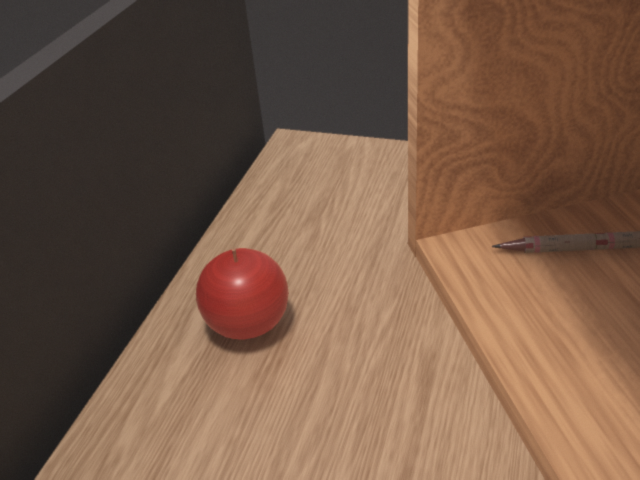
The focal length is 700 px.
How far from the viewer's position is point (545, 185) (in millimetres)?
543

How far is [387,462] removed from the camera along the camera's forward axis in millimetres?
413

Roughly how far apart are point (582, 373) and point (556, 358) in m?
0.018

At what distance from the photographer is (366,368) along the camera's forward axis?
1.541 ft

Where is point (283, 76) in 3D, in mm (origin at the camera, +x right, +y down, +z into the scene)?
(-116, -518, 2229)

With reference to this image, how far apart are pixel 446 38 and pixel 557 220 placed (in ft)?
0.606

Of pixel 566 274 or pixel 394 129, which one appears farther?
pixel 394 129

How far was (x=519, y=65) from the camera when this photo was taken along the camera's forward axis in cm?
47.2

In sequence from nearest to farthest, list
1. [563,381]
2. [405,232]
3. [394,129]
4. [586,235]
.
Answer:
[563,381] < [586,235] < [405,232] < [394,129]

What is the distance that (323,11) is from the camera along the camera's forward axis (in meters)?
2.631

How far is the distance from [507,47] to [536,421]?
237 mm

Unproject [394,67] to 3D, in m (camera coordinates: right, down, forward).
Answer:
(0.235, -0.543, 2.219)

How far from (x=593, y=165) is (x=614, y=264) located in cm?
8.4

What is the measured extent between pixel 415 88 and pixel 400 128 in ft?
4.859

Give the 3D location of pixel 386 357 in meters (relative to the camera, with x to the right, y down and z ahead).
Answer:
(0.045, 0.079, 0.476)

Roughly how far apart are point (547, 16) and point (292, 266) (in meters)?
0.257

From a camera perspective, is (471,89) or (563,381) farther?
(471,89)

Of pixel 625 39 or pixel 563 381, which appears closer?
pixel 563 381

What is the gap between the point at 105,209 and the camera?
492 millimetres

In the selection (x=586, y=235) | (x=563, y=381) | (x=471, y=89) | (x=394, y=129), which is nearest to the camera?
(x=563, y=381)

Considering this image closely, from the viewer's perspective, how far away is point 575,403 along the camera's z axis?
16.31 inches

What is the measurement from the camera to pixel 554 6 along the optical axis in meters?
0.452

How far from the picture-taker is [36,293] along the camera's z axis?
0.434 m
